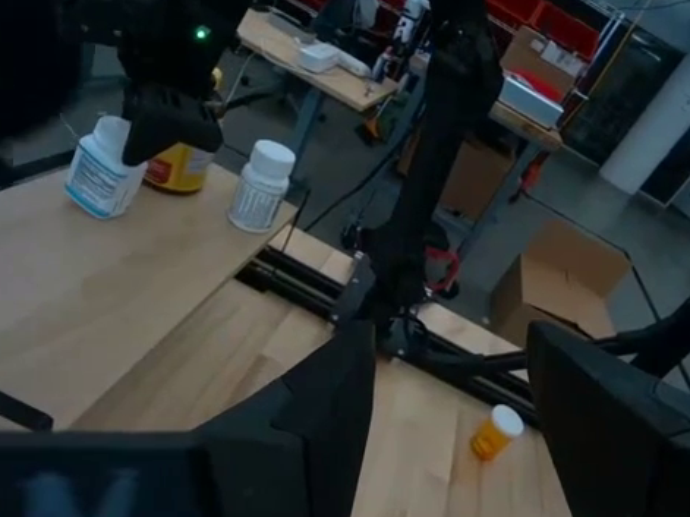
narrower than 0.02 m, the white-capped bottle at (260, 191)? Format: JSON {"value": false}
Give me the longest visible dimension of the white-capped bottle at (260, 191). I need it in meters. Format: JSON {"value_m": 0.100}
